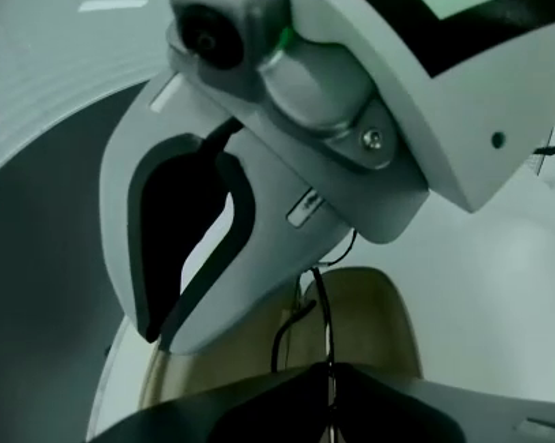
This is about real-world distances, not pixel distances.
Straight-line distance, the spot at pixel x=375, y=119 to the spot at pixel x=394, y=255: 16.5cm.
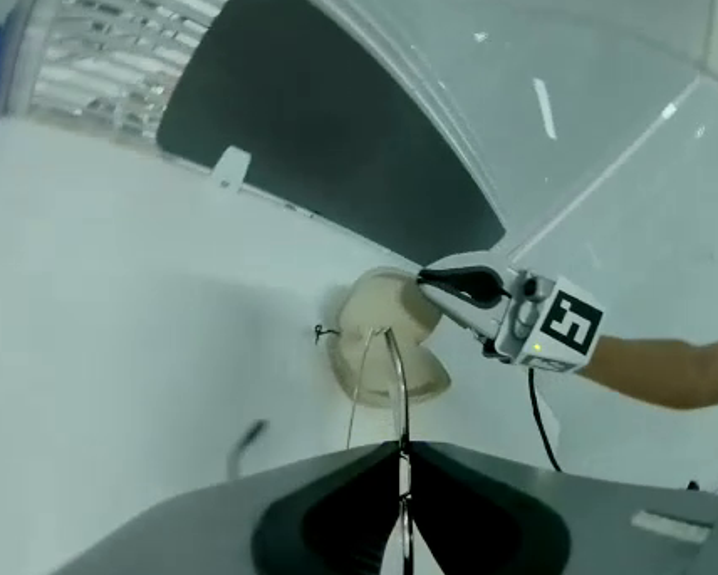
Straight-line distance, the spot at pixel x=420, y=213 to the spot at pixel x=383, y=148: 16.8cm.
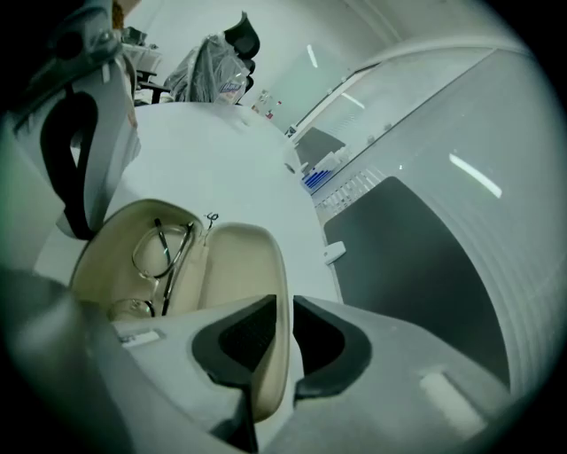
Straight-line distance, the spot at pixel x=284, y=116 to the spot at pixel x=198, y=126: 216.3cm.
